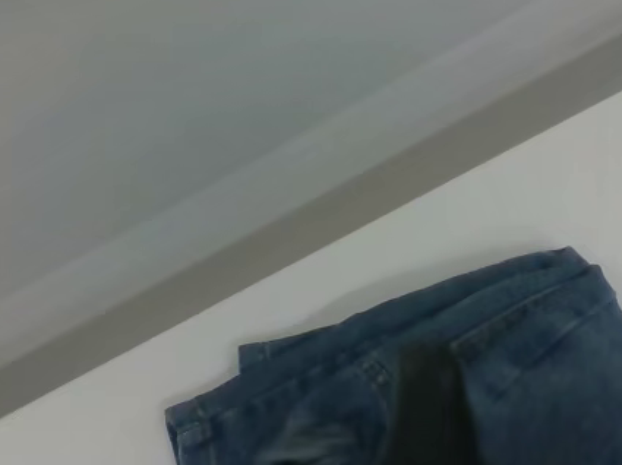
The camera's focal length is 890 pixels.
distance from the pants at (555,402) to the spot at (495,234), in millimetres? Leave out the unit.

109

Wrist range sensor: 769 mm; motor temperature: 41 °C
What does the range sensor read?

769 mm

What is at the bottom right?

Folded blue denim, likely jeans

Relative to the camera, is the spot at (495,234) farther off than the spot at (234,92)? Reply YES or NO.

YES

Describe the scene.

A folded piece of dark blue denim, probably a pair of jeans, lies on a plain white surface. A grey band runs diagonally along the edge of the surface, with a pale grey area beyond it. A dark, blurry shape covers part of the denim at the bottom of the view.

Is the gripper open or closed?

I can't tell, because only a dark blur shows at the bottom edge where the gripper might be.

